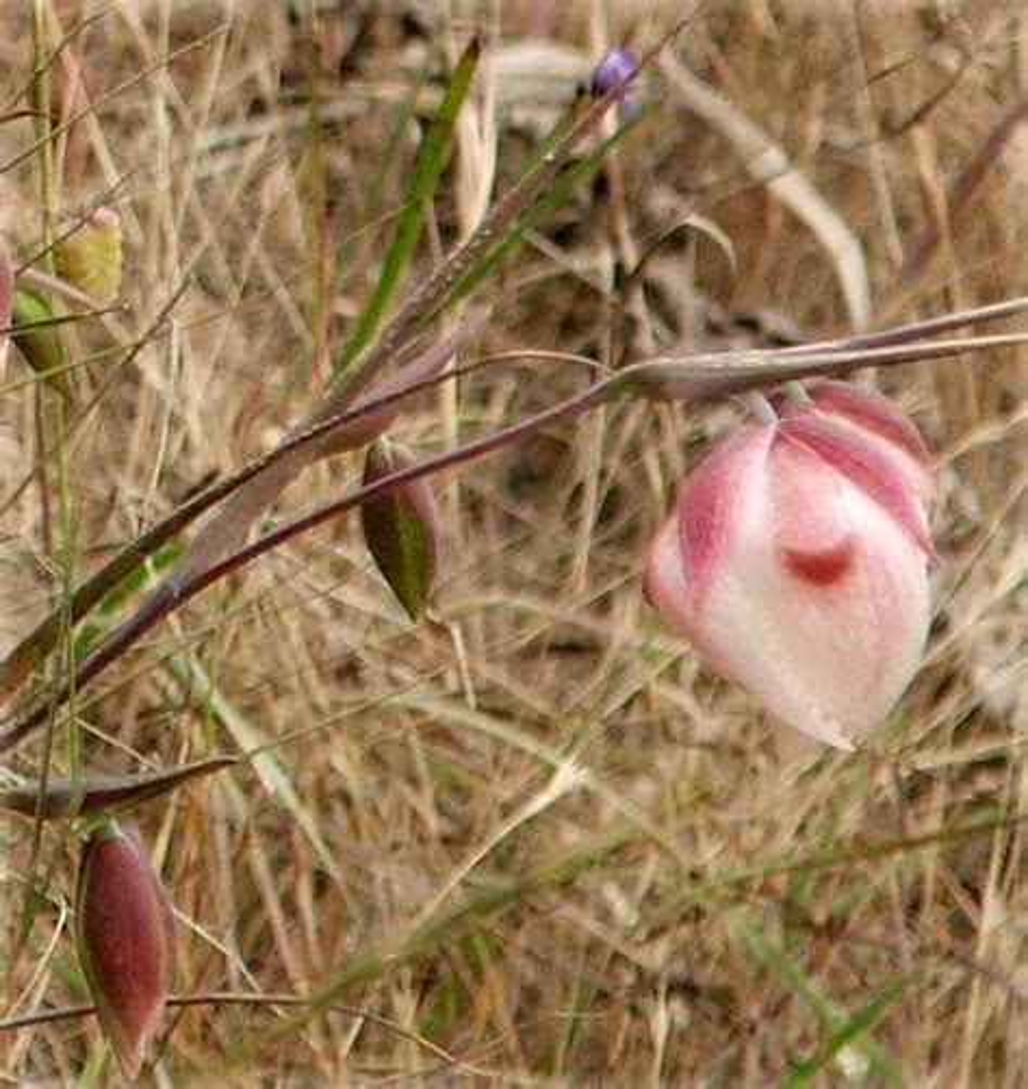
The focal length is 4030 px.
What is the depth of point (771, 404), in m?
0.30
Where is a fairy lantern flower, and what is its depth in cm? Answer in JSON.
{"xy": [805, 560], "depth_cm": 28.5}
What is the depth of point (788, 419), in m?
0.29
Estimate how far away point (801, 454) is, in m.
0.29
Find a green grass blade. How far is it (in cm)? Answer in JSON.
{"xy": [415, 205], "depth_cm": 36.8}
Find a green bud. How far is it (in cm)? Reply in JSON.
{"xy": [402, 528], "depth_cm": 33.2}
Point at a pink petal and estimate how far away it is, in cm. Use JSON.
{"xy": [823, 625], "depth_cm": 28.6}
